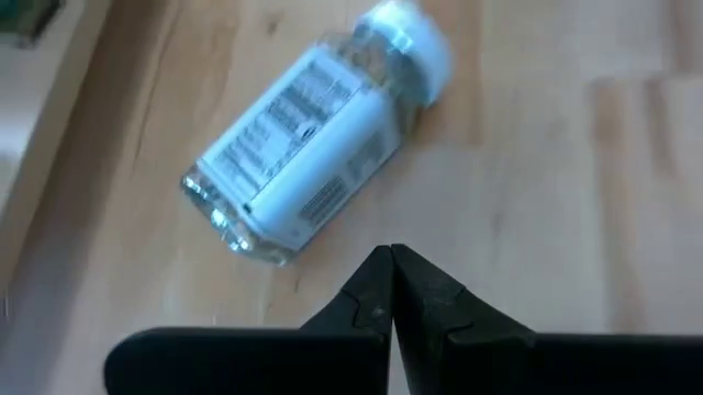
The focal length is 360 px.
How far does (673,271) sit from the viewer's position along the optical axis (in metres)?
0.13

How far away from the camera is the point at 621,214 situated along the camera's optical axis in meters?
0.14

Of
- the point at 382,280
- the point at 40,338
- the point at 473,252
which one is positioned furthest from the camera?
the point at 40,338

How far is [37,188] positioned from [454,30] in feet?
0.68

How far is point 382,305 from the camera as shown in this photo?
68 millimetres

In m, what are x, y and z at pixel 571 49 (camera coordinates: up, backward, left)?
(0.071, -0.164, -0.102)

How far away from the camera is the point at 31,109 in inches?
6.04

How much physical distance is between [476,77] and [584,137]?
5.5 centimetres

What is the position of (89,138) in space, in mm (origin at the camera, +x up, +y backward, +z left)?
(35, -201, 151)

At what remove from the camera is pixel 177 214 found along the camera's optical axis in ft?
0.58

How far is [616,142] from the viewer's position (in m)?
0.15

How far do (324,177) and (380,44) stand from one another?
5.4 centimetres

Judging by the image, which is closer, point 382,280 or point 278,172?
point 382,280

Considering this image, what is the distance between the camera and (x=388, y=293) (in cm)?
7.4

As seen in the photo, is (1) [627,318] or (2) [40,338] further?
(2) [40,338]

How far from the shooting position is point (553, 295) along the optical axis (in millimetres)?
136

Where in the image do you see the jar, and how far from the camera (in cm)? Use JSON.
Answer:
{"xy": [320, 132], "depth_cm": 12.1}

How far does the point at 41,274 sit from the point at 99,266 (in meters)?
0.03
